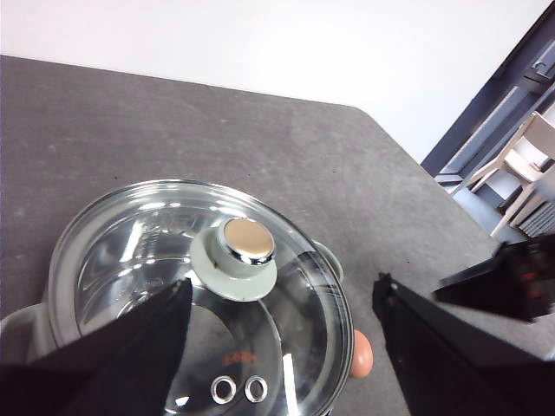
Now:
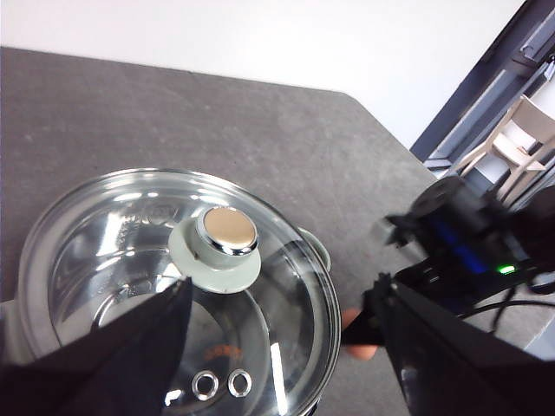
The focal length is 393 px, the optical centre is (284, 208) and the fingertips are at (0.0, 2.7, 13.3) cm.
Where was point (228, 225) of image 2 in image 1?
[247, 235]
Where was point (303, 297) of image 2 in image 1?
[315, 309]
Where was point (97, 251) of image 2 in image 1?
[119, 258]
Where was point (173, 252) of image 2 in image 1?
[194, 260]
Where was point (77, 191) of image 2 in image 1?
[103, 201]
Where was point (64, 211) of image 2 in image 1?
[90, 220]
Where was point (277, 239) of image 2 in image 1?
[291, 250]
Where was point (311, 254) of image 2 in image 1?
[324, 266]
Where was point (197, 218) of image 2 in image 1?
[217, 228]
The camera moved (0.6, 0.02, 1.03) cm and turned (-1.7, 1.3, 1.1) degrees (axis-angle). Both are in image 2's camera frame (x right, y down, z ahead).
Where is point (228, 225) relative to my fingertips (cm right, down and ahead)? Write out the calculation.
In image 1: (247, 235)
Lens distortion: small
Corrected for the turn = (247, 235) rotated by (1.7, -1.3, -1.1) degrees = (238, 224)
Shift in x = 238 − 228 = 10 px
Pixels from centre = 238 − 284 = -46 px
Depth = (focal length × move right − pixels from centre × move ahead) / shift = (393 × 0.6 − (-46) × 1.03) / 10 = (235.8 − (-47.38)) / 10 = 283.18 / 10 = 28.3 cm
Right of the camera = (x − centre x) × depth / focal length = (228 − 284) × 28.3 / 393 = -4.0 cm
Down from the camera = (y − centre y) × depth / focal length = (225 − 208) × 28.3 / 393 = 1.2 cm
Offset = (right, down, depth) − fingertips = (-4.0, 1.2, 28.3) − (0.0, 2.7, 13.3) = (-4.0, -1.5, 15.0) cm
If I closed now, would that point be between the fingertips? no
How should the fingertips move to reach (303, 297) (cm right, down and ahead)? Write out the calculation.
In image 1: (315, 309)
Lens distortion: small
Corrected for the turn = (315, 309) rotated by (1.7, -1.3, -1.1) degrees = (308, 296)
Shift in x = 308 − 303 = 5 px, too small to triangulate
Depth by eye ≈ 36.9 cm
Right of the camera = (x − centre x) × depth / focal length = (303 − 284) × 36.9 / 393 = 1.8 cm
Down from the camera = (y − centre y) × depth / focal length = (297 − 208) × 36.9 / 393 = 8.4 cm
Offset = (right, down, depth) − fingertips = (1.8, 8.4, 36.9) − (0.0, 2.7, 13.3) = (1.8, 5.7, 23.6) cm
If I closed now, would that point be between the fingertips? no
